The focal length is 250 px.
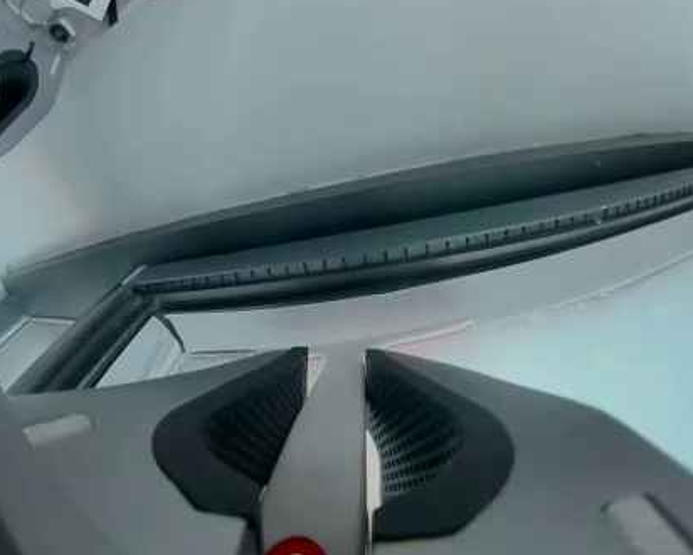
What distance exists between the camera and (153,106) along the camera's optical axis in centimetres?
19.1

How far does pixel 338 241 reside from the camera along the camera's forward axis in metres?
0.196

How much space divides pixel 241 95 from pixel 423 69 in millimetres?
170

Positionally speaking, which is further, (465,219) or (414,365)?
(465,219)

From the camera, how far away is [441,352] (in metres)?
0.195

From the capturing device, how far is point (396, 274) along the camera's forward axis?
7.36 inches

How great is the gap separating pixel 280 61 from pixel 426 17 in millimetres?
136

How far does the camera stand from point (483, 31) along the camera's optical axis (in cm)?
14.2

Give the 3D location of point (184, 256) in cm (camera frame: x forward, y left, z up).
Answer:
(24.5, 17.3, 1.7)

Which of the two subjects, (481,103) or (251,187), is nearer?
(481,103)

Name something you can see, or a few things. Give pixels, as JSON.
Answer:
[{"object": "grey handle", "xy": [320, 453]}]

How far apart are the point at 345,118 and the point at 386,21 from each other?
0.095 meters

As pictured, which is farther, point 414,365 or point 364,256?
point 364,256

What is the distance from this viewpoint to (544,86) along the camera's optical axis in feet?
0.542

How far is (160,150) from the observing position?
0.221 meters

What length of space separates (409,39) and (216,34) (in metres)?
0.179

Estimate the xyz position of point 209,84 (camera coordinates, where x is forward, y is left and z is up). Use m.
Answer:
(0.181, 0.134, 0.179)

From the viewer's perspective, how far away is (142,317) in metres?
0.200
